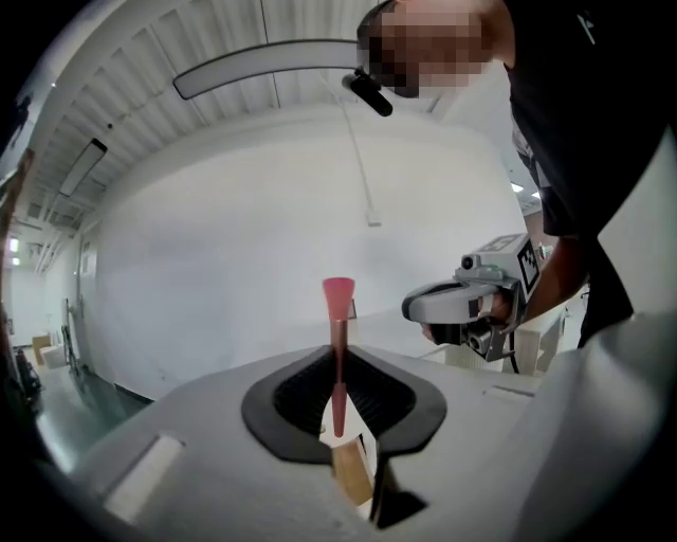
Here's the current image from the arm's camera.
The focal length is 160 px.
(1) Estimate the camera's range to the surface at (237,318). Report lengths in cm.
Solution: 97.3 cm
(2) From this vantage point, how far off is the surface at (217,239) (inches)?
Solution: 41.4 in
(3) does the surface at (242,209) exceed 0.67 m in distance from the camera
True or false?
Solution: True
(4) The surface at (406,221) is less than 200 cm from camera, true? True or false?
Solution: True
